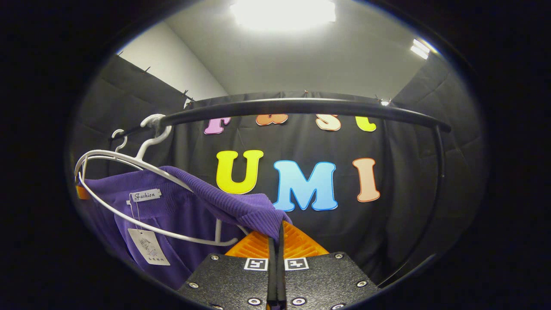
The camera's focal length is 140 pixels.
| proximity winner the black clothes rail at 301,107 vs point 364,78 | the black clothes rail at 301,107 |
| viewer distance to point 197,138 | 97.6 cm |
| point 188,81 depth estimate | 150.2 cm |
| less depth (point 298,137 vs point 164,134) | point 164,134 |
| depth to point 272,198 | 71.3 cm |
